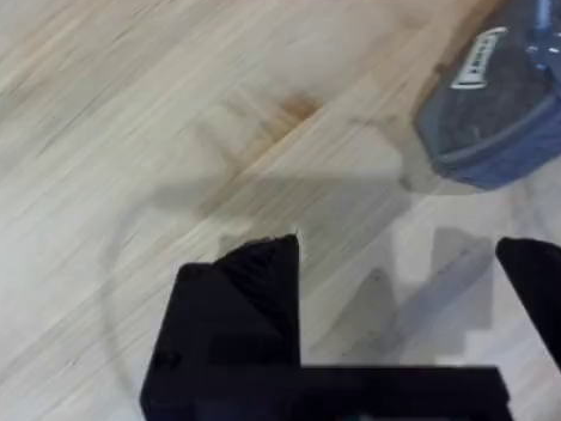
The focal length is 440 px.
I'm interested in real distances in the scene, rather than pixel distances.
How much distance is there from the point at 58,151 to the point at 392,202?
8.76 inches

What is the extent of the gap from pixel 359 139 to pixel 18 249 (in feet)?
0.764

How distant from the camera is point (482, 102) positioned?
239 millimetres

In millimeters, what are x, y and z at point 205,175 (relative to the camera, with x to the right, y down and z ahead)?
(-49, -23, 290)

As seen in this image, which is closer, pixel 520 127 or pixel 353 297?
pixel 520 127

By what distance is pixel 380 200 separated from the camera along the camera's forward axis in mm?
291

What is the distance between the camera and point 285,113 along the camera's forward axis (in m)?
0.292

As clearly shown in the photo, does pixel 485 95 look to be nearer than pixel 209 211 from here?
Yes

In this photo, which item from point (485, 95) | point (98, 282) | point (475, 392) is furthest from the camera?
point (98, 282)

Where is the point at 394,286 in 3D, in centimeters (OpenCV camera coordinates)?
(7.7, 5.1, 28.9)

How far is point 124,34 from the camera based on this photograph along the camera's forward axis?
0.292 metres

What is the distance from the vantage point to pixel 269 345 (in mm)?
126

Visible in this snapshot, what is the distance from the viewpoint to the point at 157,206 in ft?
0.949

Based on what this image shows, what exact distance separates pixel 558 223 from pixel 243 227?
0.708 feet

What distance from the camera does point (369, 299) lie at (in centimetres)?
28.9

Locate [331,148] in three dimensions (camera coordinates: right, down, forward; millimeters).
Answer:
(35, -41, 291)

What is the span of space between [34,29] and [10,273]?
15.9cm

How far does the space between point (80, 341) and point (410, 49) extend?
29.1 centimetres

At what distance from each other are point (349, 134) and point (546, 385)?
0.714ft

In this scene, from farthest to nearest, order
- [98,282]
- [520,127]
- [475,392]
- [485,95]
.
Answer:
[98,282] → [485,95] → [520,127] → [475,392]

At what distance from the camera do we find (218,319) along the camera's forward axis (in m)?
0.135

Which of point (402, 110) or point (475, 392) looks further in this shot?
point (402, 110)

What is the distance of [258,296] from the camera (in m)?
0.149
